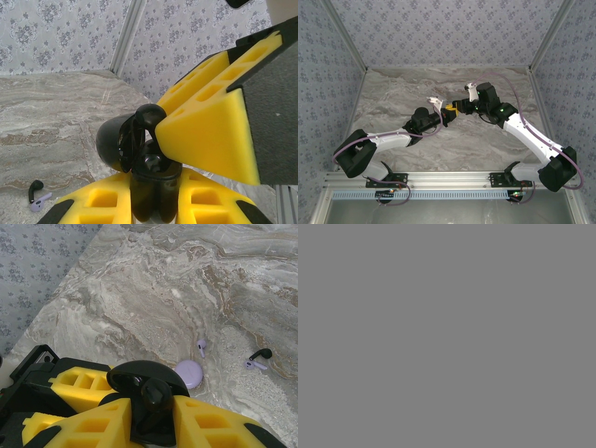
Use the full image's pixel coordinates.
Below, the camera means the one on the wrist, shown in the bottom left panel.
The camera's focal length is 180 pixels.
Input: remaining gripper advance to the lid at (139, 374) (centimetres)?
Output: 0.5
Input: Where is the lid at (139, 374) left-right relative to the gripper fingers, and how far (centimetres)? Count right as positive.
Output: -0.6
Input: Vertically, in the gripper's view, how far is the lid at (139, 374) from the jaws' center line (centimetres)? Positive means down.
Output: -1.6
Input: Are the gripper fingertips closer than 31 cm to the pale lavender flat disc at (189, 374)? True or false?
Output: True.
